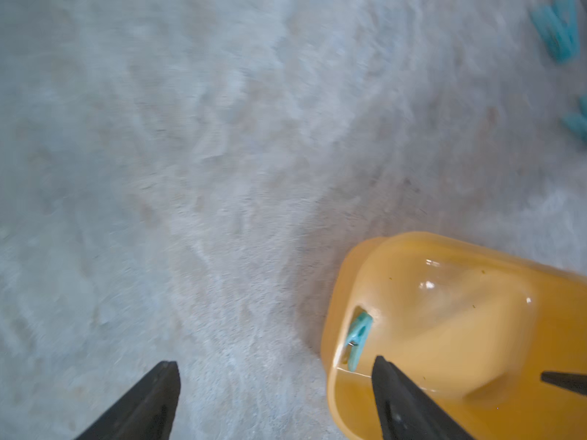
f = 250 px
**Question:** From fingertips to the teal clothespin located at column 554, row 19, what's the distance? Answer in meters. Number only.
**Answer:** 0.379

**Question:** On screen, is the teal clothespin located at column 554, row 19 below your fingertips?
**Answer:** no

